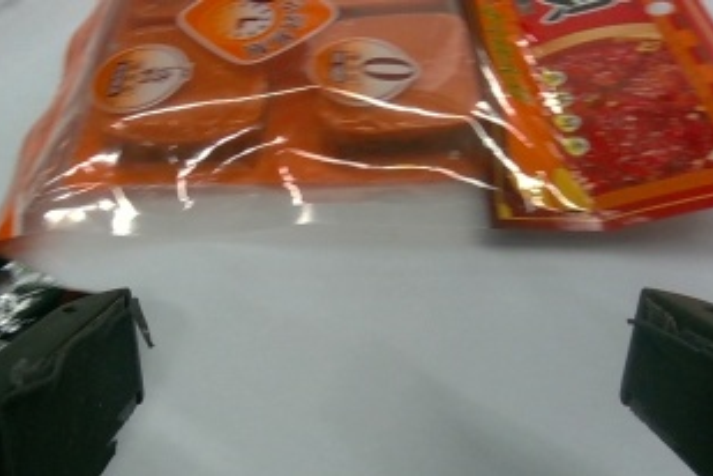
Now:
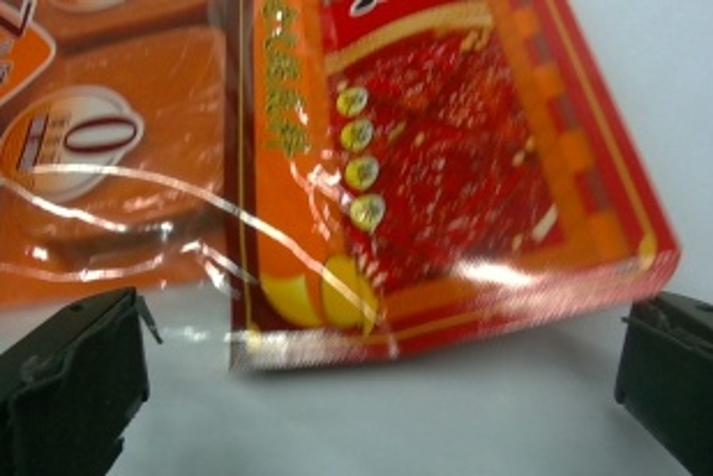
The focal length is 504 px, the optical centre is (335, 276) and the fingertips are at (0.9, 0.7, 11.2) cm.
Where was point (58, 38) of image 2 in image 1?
[337, 5]
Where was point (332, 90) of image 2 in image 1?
[536, 70]
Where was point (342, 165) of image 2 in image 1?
[552, 116]
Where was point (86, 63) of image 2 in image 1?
[364, 24]
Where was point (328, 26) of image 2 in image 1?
[527, 29]
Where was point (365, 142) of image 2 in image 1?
[567, 104]
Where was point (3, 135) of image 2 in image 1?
[311, 59]
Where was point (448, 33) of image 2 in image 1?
[625, 41]
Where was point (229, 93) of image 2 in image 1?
[473, 58]
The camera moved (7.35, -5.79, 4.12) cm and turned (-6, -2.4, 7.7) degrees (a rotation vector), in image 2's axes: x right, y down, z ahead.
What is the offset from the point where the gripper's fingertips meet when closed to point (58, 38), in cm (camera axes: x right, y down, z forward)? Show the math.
Same point in image 1: (337, 5)
Lens distortion: small
Without the rotation = (337, 5) rotated by (6, 2.4, -7.7) degrees = (316, -66)
Disparity in x = 316 - 58 = 258 px
Pixels from centre = 316 - 335 = -19 px
Depth = (focal length * move right - pixels from centre * move ahead) / disparity = (504 * 7.35 - (-19) * 4.12) / 258 = (3704.4 - (-78.28)) / 258 = 3782.68 / 258 = 14.7 cm
Right of the camera = (x - centre x) * depth / focal length = (58 - 335) * 14.7 / 504 = -8.1 cm
Down from the camera = (y - centre y) * depth / focal length = (38 - 276) * 14.7 / 504 = -6.9 cm
From the fingertips = (right, down, depth) - fingertips = (-8.1, -6.9, 14.7) - (0.9, 0.7, 11.2) = (-9.0, -7.6, 3.5) cm
If I closed now, would that point be between the fingertips? no
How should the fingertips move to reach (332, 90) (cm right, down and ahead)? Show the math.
Same point in image 1: (536, 70)
Lens distortion: small
Without the rotation = (536, 70) rotated by (6, 2.4, -7.7) degrees = (537, -28)
Disparity in x = 537 - 332 = 205 px
Pixels from centre = 537 - 335 = 202 px
Depth = (focal length * move right - pixels from centre * move ahead) / disparity = (504 * 7.35 - 202 * 4.12) / 205 = (3704.4 - 832.24) / 205 = 2872.16 / 205 = 14.0 cm
Right of the camera = (x - centre x) * depth / focal length = (332 - 335) * 14.0 / 504 = -0.1 cm
Down from the camera = (y - centre y) * depth / focal length = (90 - 276) * 14.0 / 504 = -5.2 cm
From the fingertips = (right, down, depth) - fingertips = (-0.1, -5.2, 14.0) - (0.9, 0.7, 11.2) = (-1.0, -5.9, 2.8) cm
If I closed now, would that point be between the fingertips? no
